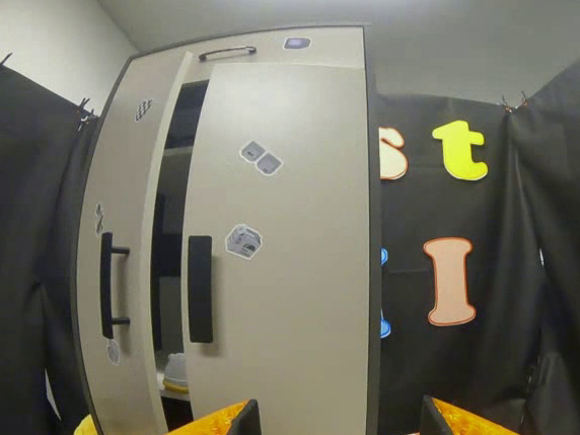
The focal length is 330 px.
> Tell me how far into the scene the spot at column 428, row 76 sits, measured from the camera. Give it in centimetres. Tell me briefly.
115.5 centimeters.
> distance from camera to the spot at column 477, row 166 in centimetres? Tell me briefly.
The camera is 100.4 centimeters from the spot at column 477, row 166.
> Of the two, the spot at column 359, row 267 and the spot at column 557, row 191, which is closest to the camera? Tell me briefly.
The spot at column 359, row 267 is in front.
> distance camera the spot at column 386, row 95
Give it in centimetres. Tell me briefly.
That's 115.7 centimeters.
